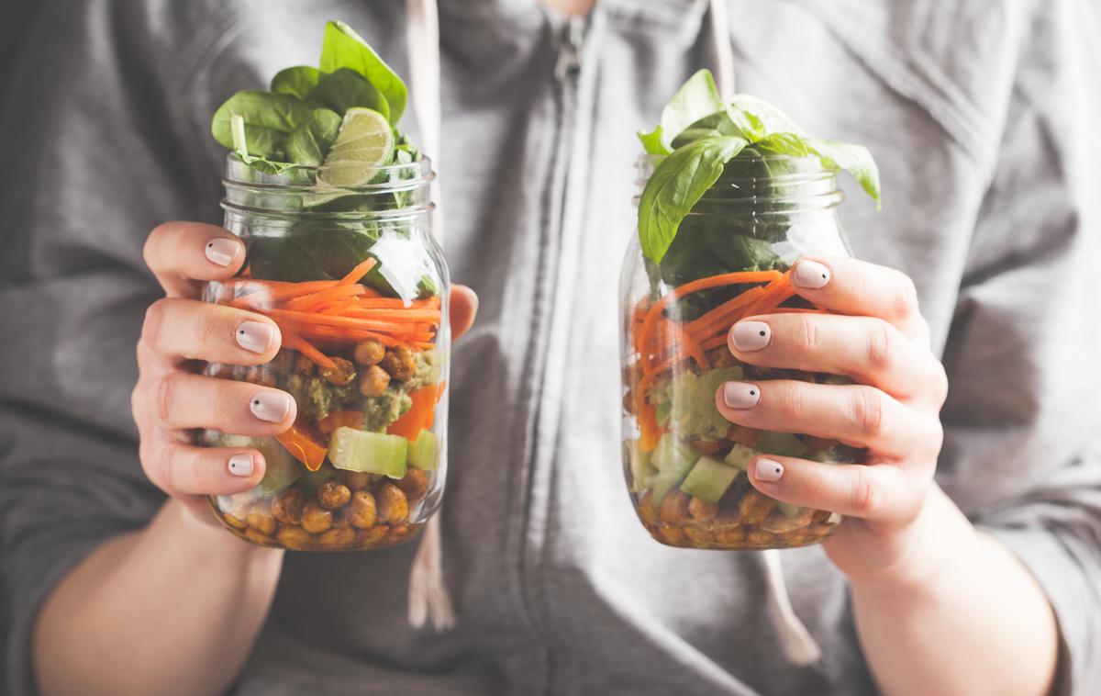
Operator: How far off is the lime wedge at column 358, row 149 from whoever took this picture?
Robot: It's roughly 50.7 cm from the lens.
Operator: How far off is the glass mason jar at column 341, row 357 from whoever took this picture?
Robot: It's roughly 50.3 cm from the lens.
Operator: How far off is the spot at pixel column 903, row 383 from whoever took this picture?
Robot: It's roughly 52.9 cm from the lens.
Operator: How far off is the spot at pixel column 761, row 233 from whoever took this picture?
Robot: It's roughly 51.4 cm from the lens.
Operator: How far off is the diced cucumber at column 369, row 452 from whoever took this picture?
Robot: It's roughly 50.5 cm from the lens.
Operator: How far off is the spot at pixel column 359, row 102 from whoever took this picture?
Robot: It's roughly 52.4 cm from the lens.
